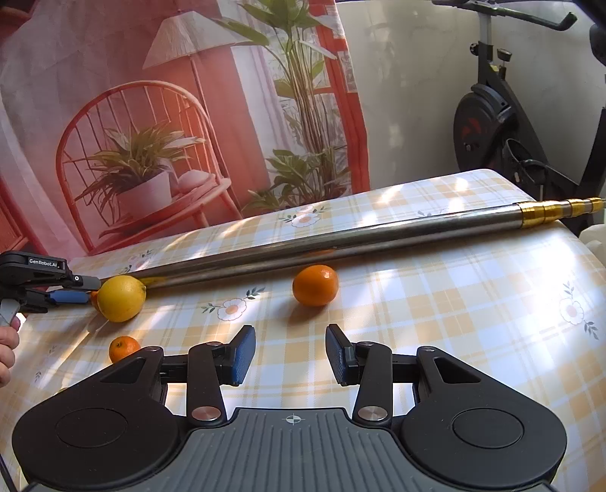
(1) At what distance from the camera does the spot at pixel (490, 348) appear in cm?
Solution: roughly 16.4 centimetres
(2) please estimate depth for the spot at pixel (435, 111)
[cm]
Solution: roughly 105.6 centimetres
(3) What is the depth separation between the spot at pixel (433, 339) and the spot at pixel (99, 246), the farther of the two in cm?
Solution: roughly 41.8 centimetres
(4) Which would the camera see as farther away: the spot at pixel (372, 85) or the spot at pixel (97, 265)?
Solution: the spot at pixel (372, 85)
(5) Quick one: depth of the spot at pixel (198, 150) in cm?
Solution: roughly 63.8 centimetres
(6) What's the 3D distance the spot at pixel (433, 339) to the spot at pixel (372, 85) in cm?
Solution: roughly 122.0 centimetres
